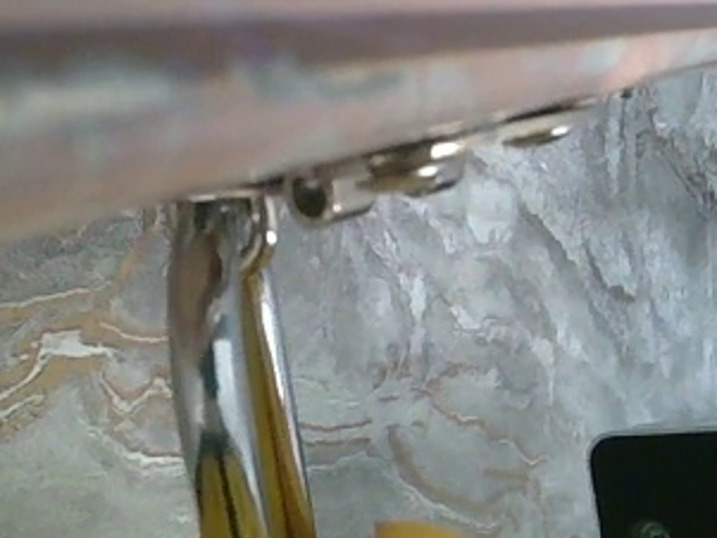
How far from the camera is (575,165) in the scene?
0.866 feet

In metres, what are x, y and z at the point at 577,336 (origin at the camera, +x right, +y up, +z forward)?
(0.060, -0.018, 0.263)

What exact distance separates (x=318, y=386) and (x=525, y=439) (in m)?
0.084

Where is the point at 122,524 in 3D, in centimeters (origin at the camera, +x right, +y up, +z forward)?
(-3.4, -3.6, 13.2)

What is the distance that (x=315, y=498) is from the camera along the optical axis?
6.64 inches

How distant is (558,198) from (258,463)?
0.678ft

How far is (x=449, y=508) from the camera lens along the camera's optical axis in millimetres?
205

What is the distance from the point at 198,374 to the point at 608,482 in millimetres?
125

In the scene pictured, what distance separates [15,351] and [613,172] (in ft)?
0.697

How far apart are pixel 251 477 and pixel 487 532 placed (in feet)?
0.557

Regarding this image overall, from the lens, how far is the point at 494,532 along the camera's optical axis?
0.724 feet

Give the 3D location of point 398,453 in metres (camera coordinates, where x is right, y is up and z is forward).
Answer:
(0.008, -0.037, 0.191)

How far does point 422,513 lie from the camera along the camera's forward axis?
0.197 metres

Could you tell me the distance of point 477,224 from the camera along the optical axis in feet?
0.715

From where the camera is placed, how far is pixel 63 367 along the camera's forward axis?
12.4 cm

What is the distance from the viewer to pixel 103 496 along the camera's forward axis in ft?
0.425

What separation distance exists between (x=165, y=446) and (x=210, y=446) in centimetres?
8.6

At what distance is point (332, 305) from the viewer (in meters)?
0.174
